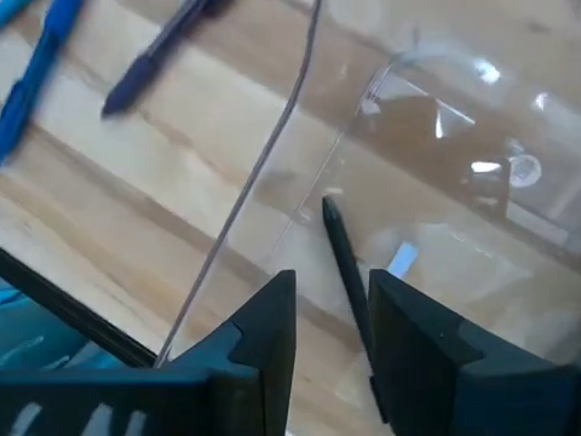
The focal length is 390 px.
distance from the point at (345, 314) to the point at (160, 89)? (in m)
~0.162 m
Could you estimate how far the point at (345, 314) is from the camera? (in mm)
~220 mm
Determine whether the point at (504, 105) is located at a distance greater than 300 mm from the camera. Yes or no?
No
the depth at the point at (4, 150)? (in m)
~0.249 m
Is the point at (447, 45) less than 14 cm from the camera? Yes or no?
No
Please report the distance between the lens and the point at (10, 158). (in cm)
~25.6 cm
